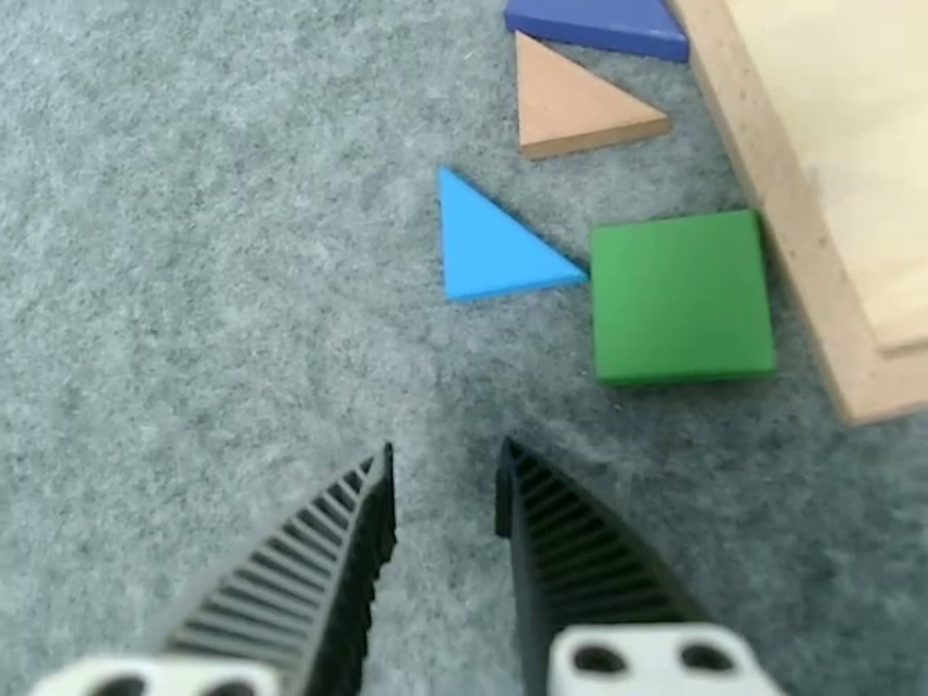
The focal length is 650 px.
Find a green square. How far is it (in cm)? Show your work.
Pixel: (682, 311)
Edge pixels: (593, 310), (766, 291)
Size in the image = √((766 − 593)² + (310 − 291)²) = 174 px
Real size ≈ 3.2 cm
Distance from the camera = focal length × real size / size in the image = 650 × 3.2 / 174 = 12.0 cm
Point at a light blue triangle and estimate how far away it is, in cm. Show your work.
Pixel: (495, 257)
Edge pixels: (455, 299), (515, 221)
Size in the image = √((515 − 455)² + (299 − 221)²) = 98 px
Real size ≈ 2.1 cm
Distance from the camera = focal length × real size / size in the image = 650 × 2.1 / 98 = 13.9 cm
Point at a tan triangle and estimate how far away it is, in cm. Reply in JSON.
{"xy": [572, 112], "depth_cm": 14.6}
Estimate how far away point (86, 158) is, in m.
0.19
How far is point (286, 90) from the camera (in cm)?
17.2
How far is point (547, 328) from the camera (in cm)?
13.9
